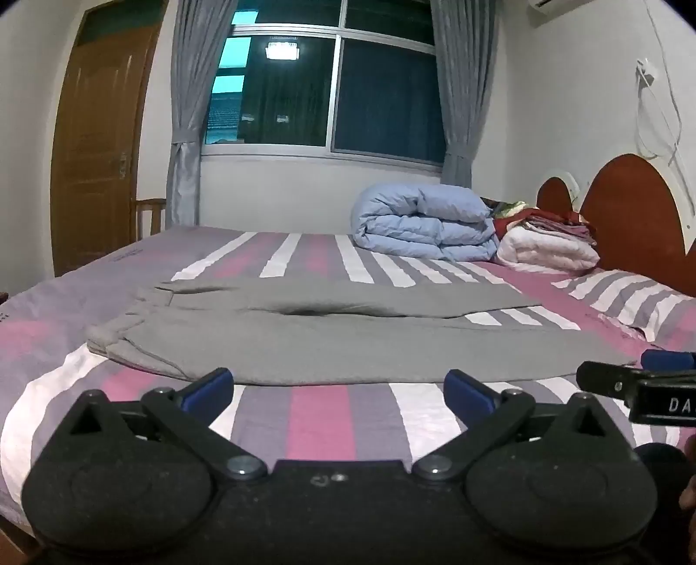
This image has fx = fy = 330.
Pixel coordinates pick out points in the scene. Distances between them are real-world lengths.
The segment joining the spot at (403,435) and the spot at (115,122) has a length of 2.29 m.
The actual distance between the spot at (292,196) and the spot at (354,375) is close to 1.73 m.
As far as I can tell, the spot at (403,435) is 0.27 m from the camera.
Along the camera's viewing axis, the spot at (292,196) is 1.91 m out.
